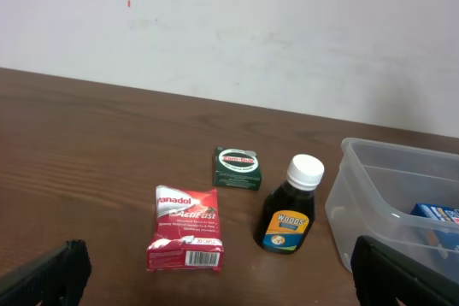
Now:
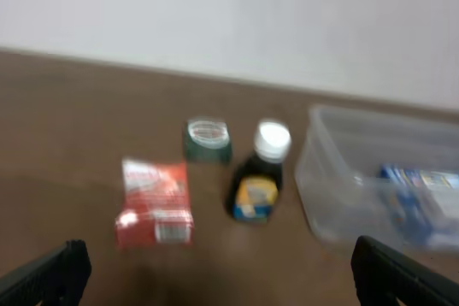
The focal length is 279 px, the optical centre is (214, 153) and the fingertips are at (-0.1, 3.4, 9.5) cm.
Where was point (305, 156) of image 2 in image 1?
[336, 187]
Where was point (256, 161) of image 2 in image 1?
[289, 192]
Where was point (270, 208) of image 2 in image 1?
[300, 240]
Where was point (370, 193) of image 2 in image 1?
[408, 230]
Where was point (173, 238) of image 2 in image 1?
[203, 265]
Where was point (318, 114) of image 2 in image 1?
[351, 146]
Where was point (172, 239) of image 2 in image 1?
[201, 266]
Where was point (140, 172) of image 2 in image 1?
[172, 197]
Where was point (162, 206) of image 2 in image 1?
[193, 232]
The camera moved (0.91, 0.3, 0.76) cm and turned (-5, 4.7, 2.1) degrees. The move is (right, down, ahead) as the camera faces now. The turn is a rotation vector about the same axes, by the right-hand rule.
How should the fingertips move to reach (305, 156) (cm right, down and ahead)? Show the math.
Same point in image 1: (336, 187)
Lens distortion: small
With the camera's turn undone = (336, 187) rotated by (5, -4.7, -2.1) degrees = (310, 158)
Shift in x = 310 - 305 = 5 px, too small to triangulate
Depth ≈ 33.4 cm
Right of the camera = (x - centre x) * depth / focal length = (305 - 214) * 33.4 / 279 = 10.9 cm
Down from the camera = (y - centre y) * depth / focal length = (156 - 153) * 33.4 / 279 = 0.4 cm
Offset = (right, down, depth) - fingertips = (10.9, 0.4, 33.4) - (-0.1, 3.4, 9.5) = (11.0, -3.0, 23.9) cm
Is that point where the fingertips would close? no
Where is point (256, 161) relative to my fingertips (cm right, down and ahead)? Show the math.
Same point in image 1: (289, 192)
Lens distortion: small
With the camera's turn undone = (289, 192) rotated by (5, -4.7, -2.1) degrees = (265, 165)
Shift in x = 265 - 256 = 9 px, too small to triangulate
Depth ≈ 25.5 cm
Right of the camera = (x - centre x) * depth / focal length = (256 - 214) * 25.5 / 279 = 3.8 cm
Down from the camera = (y - centre y) * depth / focal length = (161 - 153) * 25.5 / 279 = 0.7 cm
Offset = (right, down, depth) - fingertips = (3.8, 0.7, 25.5) - (-0.1, 3.4, 9.5) = (3.9, -2.7, 16.0) cm
Is that point where the fingertips would close? no
